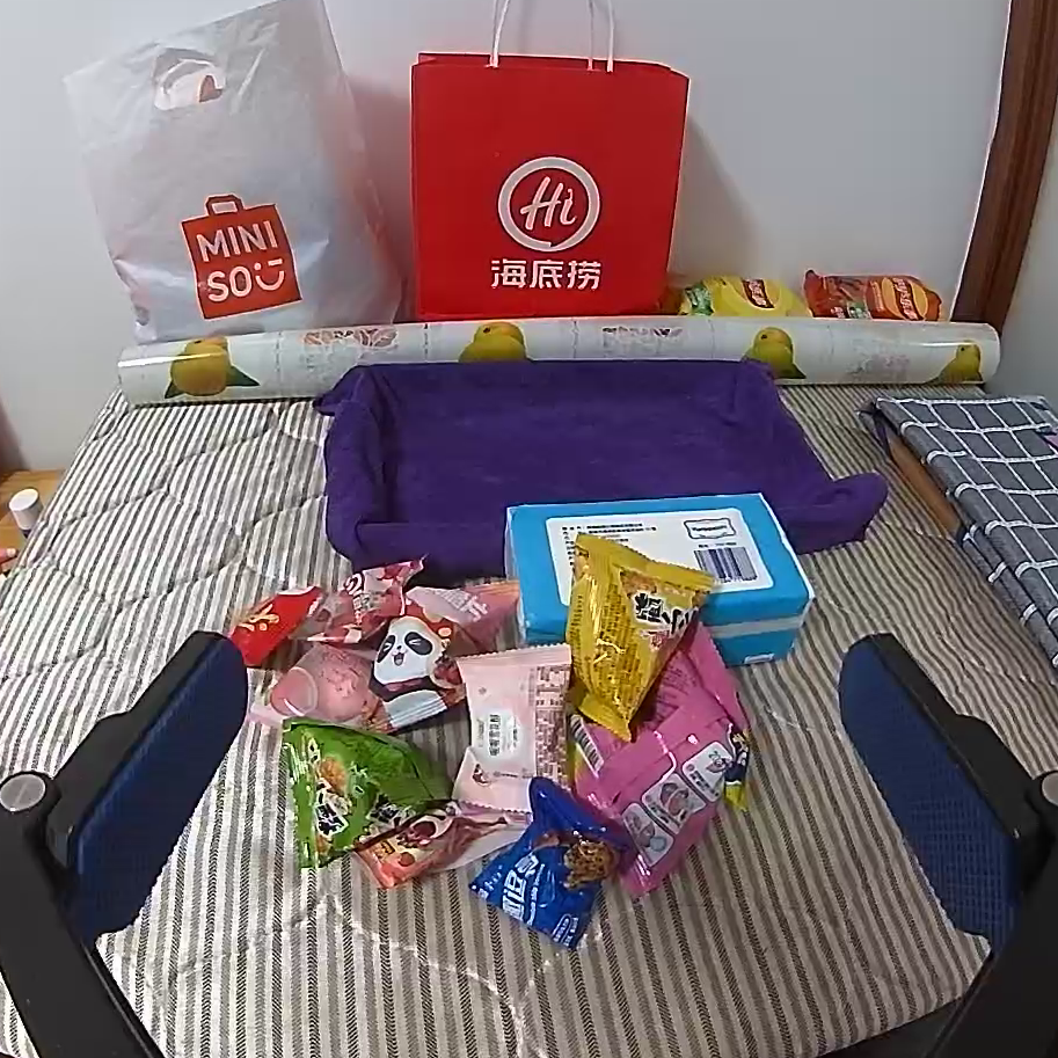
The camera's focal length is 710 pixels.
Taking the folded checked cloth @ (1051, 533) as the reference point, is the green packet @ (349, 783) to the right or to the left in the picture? Left.
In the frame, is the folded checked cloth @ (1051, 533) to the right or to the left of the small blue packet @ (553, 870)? Right.
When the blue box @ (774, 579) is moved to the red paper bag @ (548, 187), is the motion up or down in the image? Up.
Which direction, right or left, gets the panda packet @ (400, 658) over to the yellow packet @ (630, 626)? Right.
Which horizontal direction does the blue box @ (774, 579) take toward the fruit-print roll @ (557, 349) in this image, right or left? Left.
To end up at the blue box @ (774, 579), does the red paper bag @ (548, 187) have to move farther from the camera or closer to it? Closer.
